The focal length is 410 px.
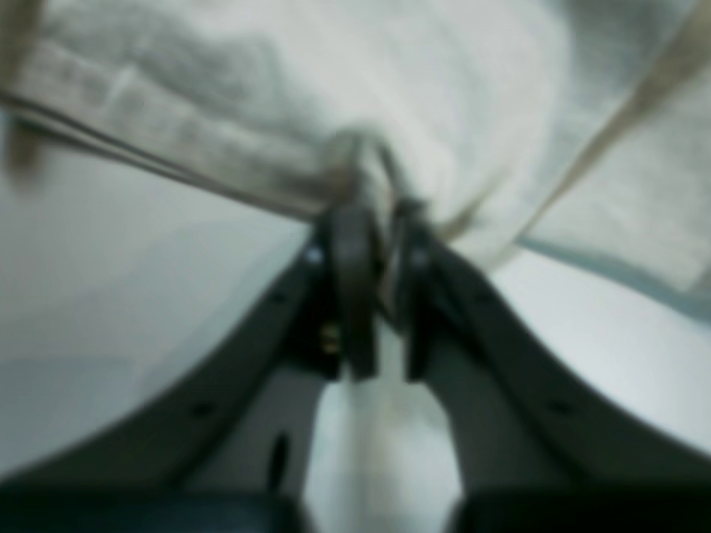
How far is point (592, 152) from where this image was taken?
10.9 centimetres

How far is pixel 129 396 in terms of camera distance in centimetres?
12.2

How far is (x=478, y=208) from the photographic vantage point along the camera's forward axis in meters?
0.111

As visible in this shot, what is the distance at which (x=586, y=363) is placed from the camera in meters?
0.120

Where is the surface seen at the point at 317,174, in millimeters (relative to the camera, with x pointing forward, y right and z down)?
(114, -10, -25)

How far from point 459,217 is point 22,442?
13.9 cm

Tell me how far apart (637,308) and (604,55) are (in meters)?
0.073

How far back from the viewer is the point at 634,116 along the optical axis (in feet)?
0.351

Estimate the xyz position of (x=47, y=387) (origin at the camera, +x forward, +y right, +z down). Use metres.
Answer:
(0.121, -0.086, 0.034)

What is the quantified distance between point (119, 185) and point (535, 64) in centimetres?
11.7

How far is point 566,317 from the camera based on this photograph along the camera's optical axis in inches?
4.67

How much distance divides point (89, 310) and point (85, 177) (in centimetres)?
3.6

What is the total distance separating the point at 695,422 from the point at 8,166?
0.213 m

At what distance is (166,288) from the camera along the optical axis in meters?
0.120

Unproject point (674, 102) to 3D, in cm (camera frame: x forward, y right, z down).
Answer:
(10.5, 8.7, -4.5)

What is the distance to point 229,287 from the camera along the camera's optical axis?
0.396 ft

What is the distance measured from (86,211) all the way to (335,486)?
0.349 ft

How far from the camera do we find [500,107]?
10.9 cm
